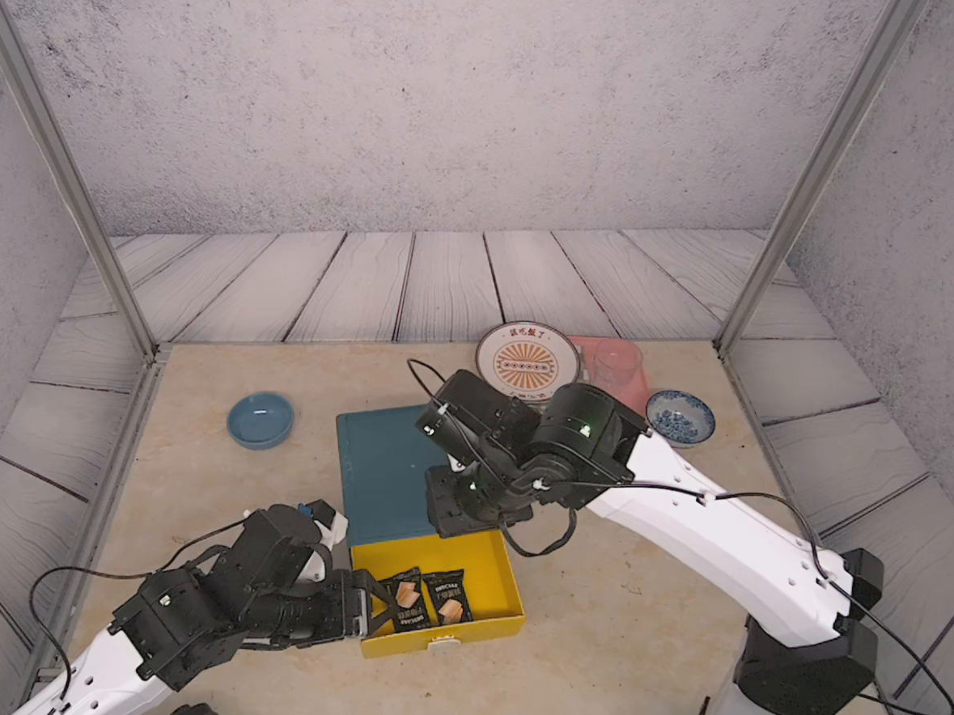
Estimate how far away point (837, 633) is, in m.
0.411
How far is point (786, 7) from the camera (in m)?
0.817
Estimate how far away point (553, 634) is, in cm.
86.5
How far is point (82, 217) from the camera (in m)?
1.014
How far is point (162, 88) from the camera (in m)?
0.893
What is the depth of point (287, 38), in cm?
84.5
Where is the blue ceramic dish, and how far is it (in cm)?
(261, 420), 110.2 cm
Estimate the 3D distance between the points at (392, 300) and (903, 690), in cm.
98.5
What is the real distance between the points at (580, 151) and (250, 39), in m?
0.521
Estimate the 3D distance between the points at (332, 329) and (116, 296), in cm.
41.0
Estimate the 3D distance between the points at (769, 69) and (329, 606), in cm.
94.0
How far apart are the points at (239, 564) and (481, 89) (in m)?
0.742
